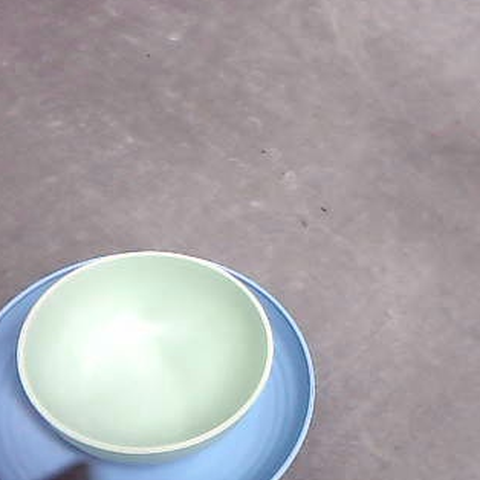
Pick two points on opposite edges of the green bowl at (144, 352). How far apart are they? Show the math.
Physical span ≈ 14.2 cm
Opposite edges: (35, 408), (256, 298)
Apparent span = √((256 − 35)² + (408 − 298)²) = 247 px
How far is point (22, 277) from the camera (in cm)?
47.5
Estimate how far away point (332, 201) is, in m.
0.579
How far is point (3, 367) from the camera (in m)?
0.419
